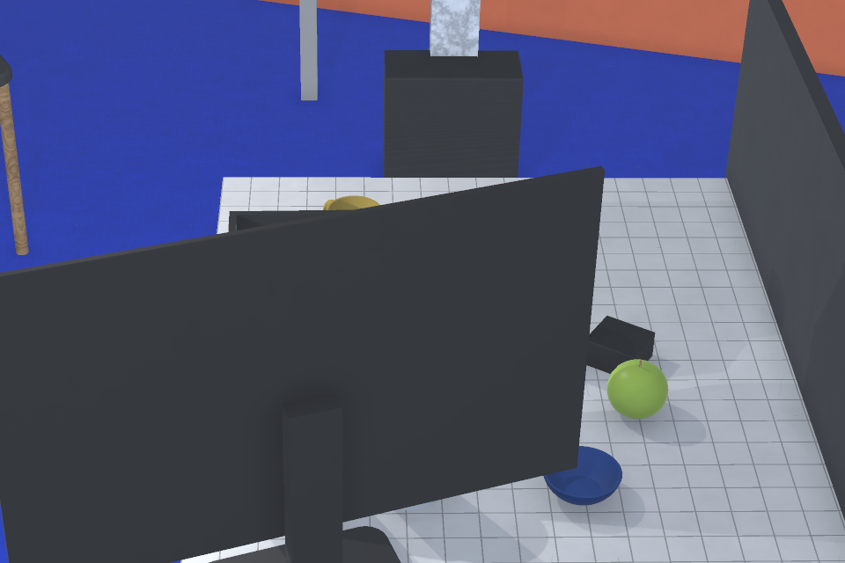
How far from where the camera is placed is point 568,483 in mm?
2095

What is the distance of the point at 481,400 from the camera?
1.858 m

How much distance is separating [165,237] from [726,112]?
1538 mm

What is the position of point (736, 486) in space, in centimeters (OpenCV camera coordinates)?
(36.9, 24.2, 210.4)

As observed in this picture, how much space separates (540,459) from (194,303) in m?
0.470

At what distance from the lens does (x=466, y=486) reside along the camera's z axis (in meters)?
1.919

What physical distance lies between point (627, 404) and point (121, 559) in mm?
677

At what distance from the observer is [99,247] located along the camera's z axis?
13.404 feet

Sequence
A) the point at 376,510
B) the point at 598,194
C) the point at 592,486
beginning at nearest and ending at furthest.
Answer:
the point at 598,194, the point at 376,510, the point at 592,486

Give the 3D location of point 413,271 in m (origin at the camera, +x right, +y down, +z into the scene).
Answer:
(-0.009, -0.010, 1.734)

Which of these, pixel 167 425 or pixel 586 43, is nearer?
pixel 167 425

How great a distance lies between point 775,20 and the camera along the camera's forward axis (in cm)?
238.6

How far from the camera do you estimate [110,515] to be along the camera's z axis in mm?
1763

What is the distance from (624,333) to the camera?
2288 mm

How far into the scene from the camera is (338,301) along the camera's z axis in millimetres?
1721

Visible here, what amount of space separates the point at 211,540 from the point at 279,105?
2932 mm

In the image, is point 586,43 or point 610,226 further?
point 586,43
